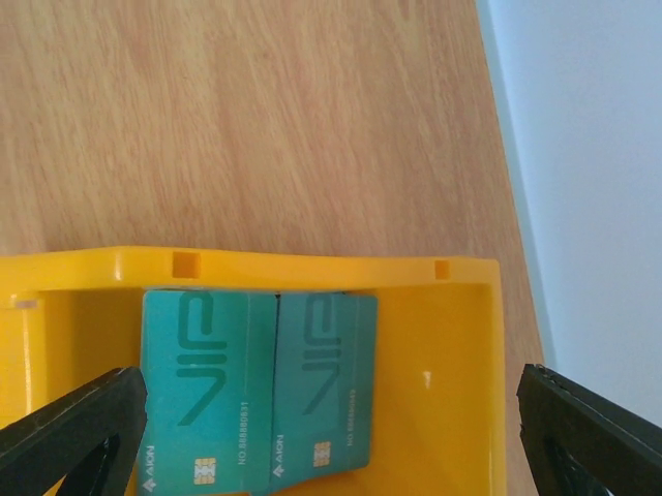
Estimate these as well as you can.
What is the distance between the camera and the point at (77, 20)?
160 mm
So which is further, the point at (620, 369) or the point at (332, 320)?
the point at (620, 369)
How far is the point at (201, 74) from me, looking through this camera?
184 mm
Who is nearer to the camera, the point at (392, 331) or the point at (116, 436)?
the point at (116, 436)
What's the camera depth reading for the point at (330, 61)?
218 mm
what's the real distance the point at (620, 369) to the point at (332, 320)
232 mm
